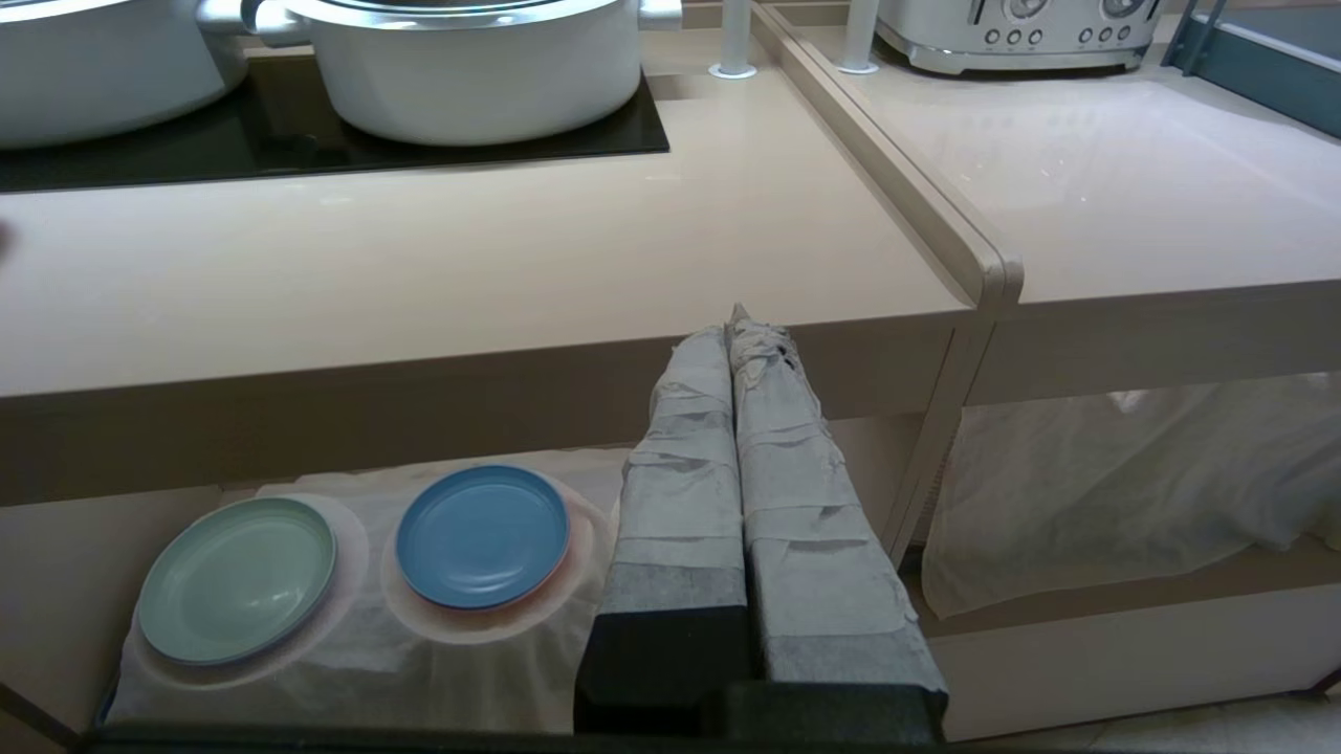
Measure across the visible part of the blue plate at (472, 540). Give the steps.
Actual size ≈ 18.9 cm
Edges: (399, 565), (565, 509)
Size in the image = √((565 - 399)² + (565 - 509)²) = 175 px
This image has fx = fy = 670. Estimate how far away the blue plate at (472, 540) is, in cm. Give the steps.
Distance = focal length × actual size / size in the image = 670 × 18.9 / 175 = 72.4 cm
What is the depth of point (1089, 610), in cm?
79.5
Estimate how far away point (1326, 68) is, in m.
0.631
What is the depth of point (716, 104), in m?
0.699
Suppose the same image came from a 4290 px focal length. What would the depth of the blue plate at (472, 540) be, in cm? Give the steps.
Distance = focal length × actual size / size in the image = 4290 × 18.9 / 175 = 463.3 cm
